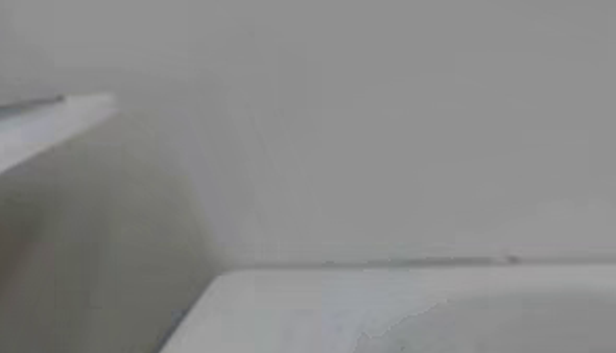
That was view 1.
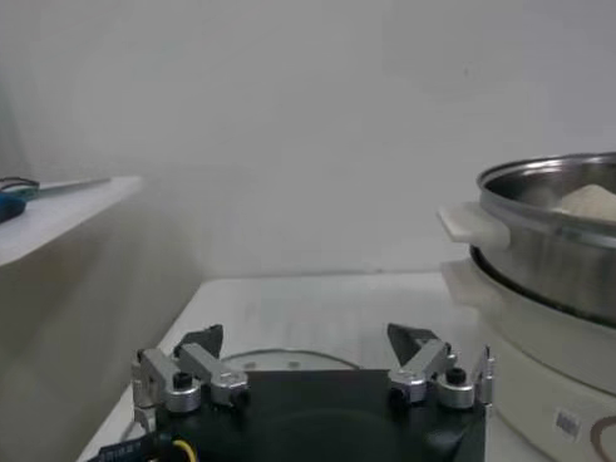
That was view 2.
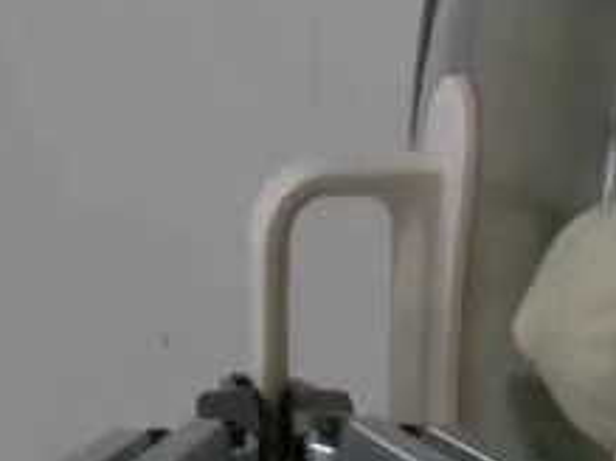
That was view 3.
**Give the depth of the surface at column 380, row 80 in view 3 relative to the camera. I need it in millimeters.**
Roughly 515 mm from the viewpoint.

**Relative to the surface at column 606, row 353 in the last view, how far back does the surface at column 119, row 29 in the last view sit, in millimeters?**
The surface at column 119, row 29 in the last view is farther by 227 mm.

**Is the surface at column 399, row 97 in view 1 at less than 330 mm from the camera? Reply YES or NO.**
NO.

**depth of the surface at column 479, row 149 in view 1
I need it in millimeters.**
Maybe 686 mm.

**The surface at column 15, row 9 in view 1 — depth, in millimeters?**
I'd say 729 mm.

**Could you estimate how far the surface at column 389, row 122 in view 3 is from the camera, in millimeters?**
About 518 mm from the camera.

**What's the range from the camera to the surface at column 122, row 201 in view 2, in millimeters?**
About 730 mm from the camera.

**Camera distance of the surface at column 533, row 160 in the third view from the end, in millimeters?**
Approximately 678 mm.

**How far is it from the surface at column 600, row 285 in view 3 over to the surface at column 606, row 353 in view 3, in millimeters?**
Approximately 20 mm.

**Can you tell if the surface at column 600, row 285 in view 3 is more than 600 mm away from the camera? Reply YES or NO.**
NO.

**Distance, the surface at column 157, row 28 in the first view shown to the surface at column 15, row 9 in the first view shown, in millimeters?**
Around 153 mm, point to point.

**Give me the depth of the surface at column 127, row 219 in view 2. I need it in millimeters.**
740 mm from the camera.

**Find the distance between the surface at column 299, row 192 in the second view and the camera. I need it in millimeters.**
About 706 mm.

